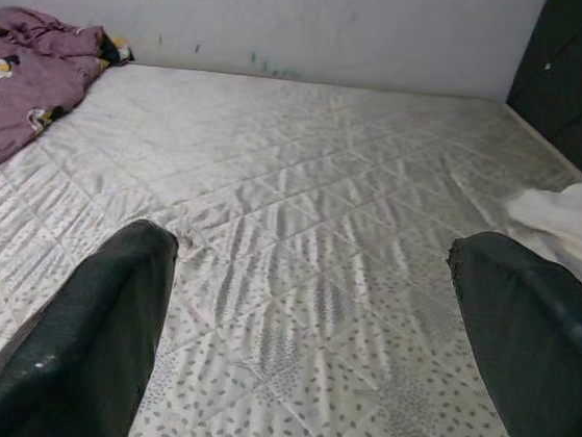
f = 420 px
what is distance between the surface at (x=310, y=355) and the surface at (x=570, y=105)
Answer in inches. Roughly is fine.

39

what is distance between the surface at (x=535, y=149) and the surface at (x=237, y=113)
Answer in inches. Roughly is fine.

31

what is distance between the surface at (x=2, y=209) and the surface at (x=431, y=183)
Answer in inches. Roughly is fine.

33

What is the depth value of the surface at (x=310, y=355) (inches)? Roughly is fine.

21

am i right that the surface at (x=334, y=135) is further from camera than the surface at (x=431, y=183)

yes

